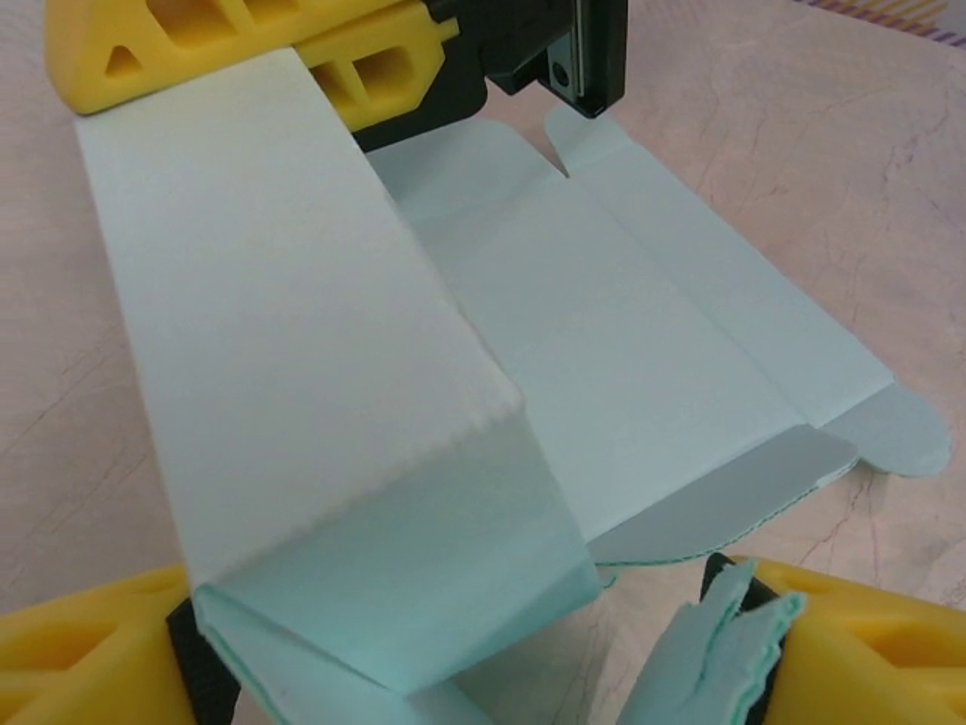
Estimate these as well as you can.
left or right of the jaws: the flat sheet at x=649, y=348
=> Right.
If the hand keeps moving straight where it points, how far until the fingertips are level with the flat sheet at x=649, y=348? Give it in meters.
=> 0.126 meters.
